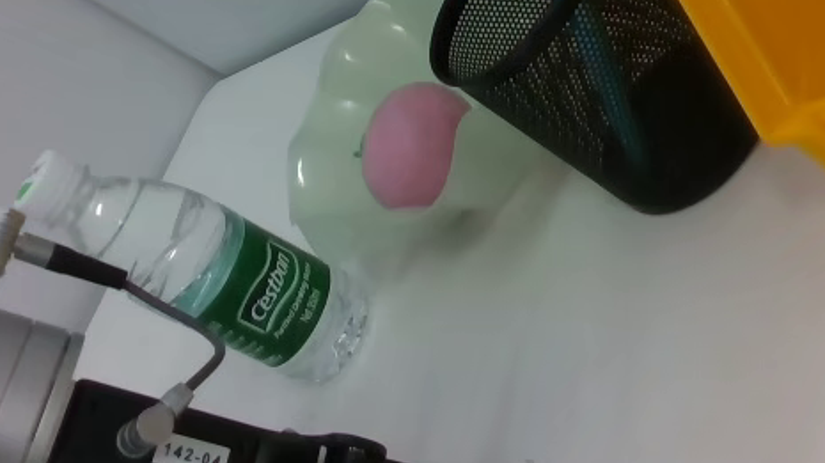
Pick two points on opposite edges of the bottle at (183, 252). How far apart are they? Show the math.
Actual span ≈ 17.6 cm
Edge pixels: (32, 169), (356, 347)
Span in pixels = √((356 - 32)² + (347 - 169)²) = 370 px
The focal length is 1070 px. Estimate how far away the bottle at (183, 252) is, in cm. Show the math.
Distance from the camera = focal length · actual span / span in pixels = 1070 · 17.6 / 370 = 50.9 cm
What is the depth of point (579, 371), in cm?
40.5
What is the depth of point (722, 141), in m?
0.394
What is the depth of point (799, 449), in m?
0.314
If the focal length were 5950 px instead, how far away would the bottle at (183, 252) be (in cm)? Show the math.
Distance from the camera = focal length · actual span / span in pixels = 5950 · 17.6 / 370 = 283.0 cm
